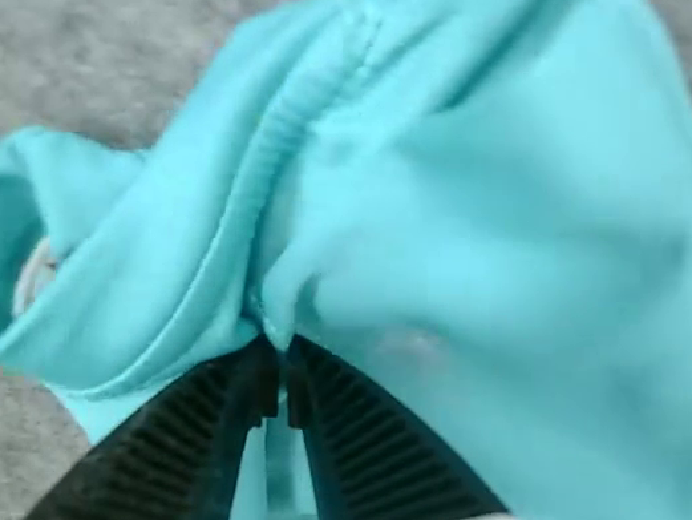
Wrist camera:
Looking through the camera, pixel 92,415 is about 12.9 cm away.
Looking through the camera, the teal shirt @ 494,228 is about 12.0 cm away.
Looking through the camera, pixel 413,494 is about 8.7 cm away.
